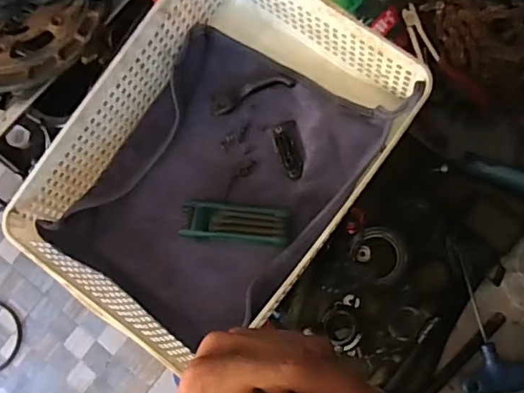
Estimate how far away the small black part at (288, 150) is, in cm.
52.9
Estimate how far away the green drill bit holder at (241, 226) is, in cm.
52.9
